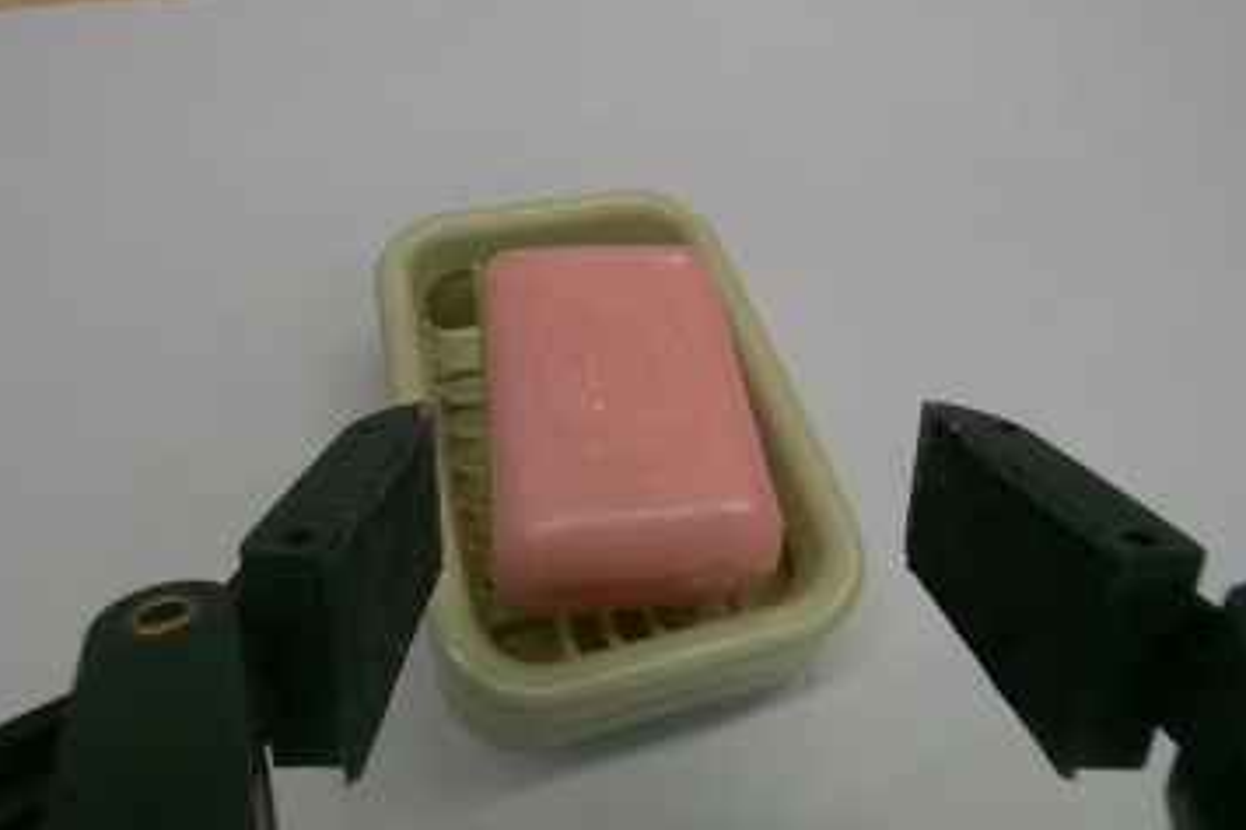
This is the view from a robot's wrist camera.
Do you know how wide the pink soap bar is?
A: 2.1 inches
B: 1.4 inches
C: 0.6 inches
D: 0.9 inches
A
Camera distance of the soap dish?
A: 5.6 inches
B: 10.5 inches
A
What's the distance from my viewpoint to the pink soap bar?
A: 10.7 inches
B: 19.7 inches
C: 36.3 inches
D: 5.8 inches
D
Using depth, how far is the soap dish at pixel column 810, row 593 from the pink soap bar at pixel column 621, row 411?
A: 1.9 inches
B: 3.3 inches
A
